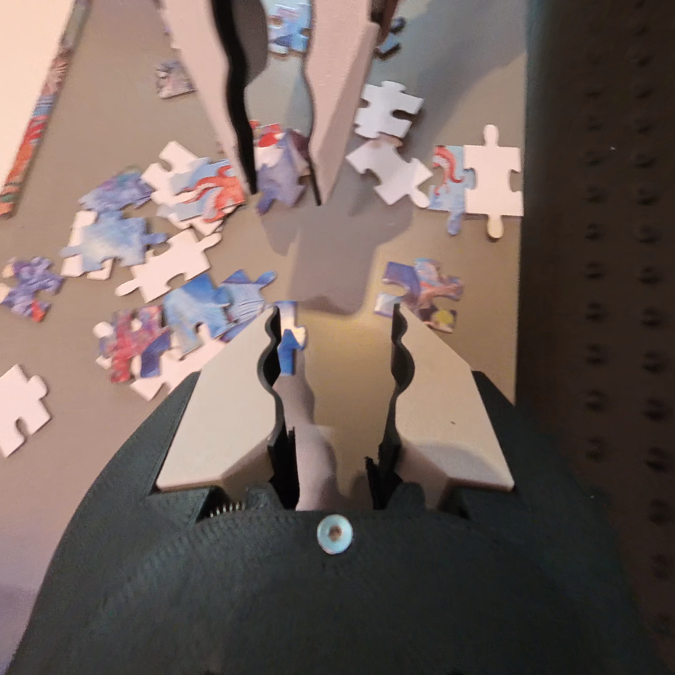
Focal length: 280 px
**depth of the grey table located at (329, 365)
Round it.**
7 inches

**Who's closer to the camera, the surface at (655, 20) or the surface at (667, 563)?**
The surface at (667, 563)

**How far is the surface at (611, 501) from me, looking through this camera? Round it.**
5 inches

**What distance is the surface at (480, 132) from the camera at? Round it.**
7 inches

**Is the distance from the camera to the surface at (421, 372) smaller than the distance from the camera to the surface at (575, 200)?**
Yes

